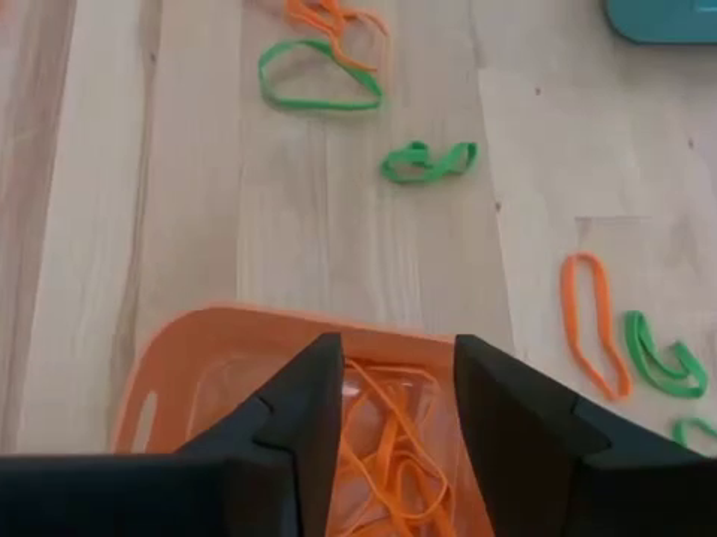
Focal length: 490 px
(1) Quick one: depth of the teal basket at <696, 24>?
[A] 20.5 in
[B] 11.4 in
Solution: B
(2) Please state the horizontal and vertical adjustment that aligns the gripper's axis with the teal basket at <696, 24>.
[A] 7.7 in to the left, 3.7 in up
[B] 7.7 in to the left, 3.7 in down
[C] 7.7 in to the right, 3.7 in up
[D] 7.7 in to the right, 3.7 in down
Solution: C
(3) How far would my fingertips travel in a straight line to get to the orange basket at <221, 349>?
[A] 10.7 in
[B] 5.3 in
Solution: B
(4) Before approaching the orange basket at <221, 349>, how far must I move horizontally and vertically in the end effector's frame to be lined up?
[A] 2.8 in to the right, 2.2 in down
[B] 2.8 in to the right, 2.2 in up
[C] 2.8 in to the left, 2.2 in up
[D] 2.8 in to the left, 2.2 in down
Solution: D
